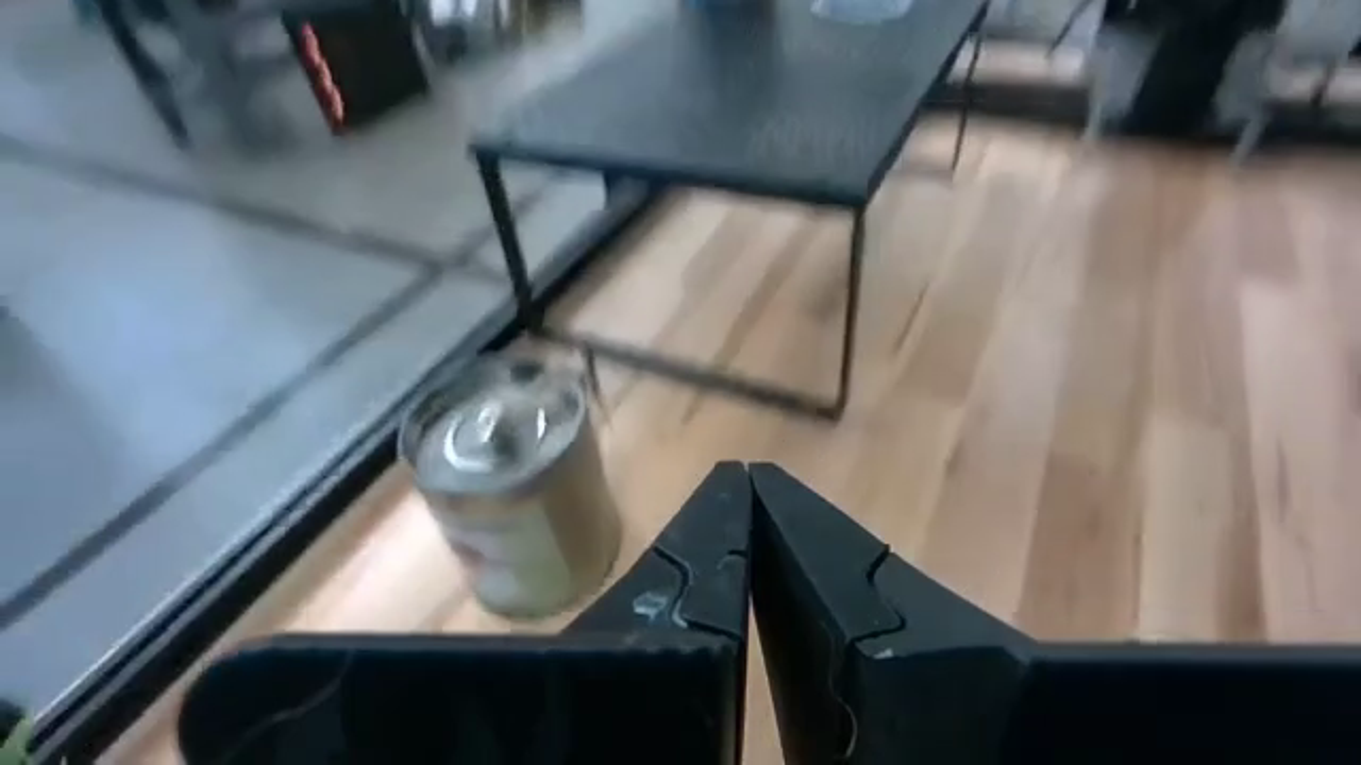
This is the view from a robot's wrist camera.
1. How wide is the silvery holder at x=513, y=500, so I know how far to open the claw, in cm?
7.0 cm
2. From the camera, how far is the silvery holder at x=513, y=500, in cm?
25.9 cm
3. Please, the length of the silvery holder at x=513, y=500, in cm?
11.7 cm
